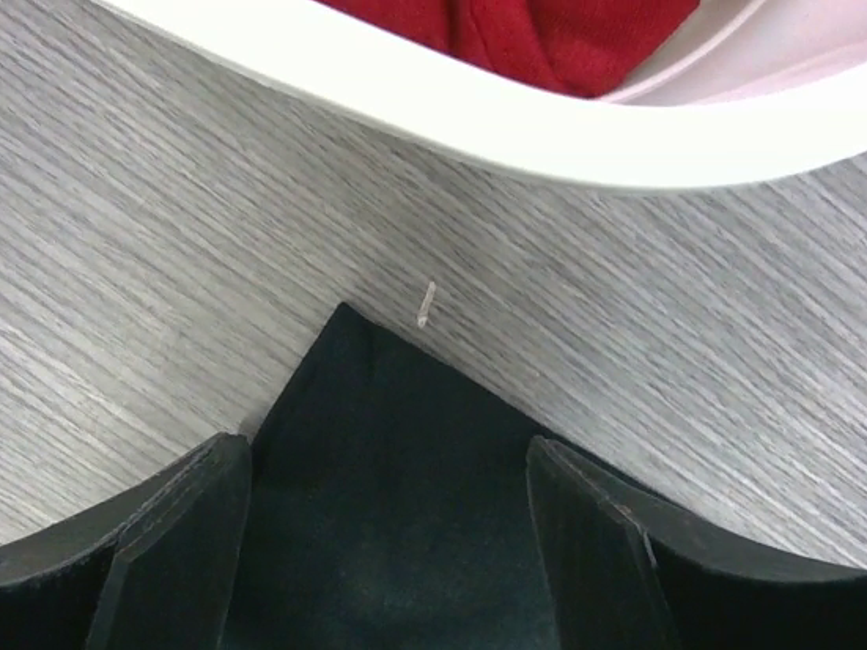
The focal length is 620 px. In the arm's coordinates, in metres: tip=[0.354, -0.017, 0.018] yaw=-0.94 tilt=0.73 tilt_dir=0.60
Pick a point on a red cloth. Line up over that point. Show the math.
Red cloth: pixel (576, 46)
Where the gripper would land: (387, 452)
Offset right in the picture ≈ 0.037 m
Offset up in the picture ≈ 0.086 m
Picture right, in the arm's axes = (cos(yaw), sin(yaw)) = (cos(-0.94), sin(-0.94)) = (0.590, -0.808)
Picture up, in the arm's axes = (-sin(yaw), cos(yaw)) = (0.808, 0.590)
Move = offset right × picture right + offset up × picture up = 0.037 × (0.590, -0.808) + 0.086 × (0.808, 0.590) = (0.091, 0.021) m
Target = tip + move = (0.354, -0.017) + (0.091, 0.021) = (0.445, 0.004) m
Length of the move = √(0.091² + 0.021²) = 0.093 m
Lined up before moving (within 0.02 m)? 0.093 ≥ 0.02, so no
